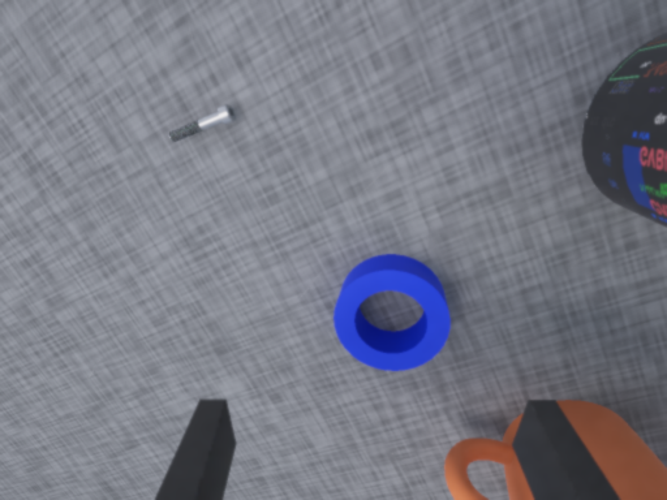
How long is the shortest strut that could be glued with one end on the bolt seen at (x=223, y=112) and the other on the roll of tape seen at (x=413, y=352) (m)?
about 0.08 metres

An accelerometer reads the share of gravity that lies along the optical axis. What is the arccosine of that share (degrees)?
about 23°

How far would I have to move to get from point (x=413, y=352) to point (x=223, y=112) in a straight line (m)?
about 0.13 metres

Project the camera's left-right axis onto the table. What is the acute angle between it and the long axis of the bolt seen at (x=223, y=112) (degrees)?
about 20°

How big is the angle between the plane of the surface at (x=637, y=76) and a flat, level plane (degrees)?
about 90°

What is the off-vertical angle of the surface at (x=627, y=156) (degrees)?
about 0°

